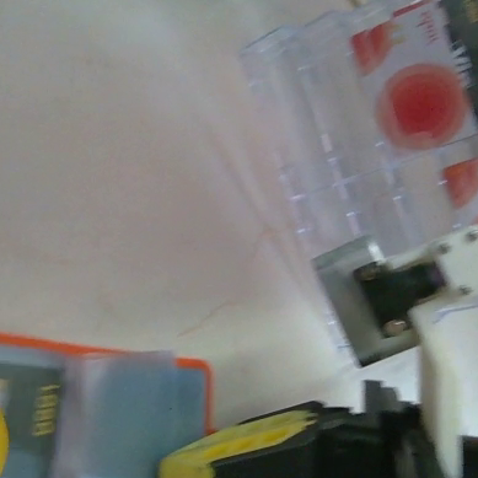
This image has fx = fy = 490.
With the gripper as reference, the holder at (x=27, y=352) sits to the left.
From the lens, the holder at (x=27, y=352) is about 170 millimetres away.
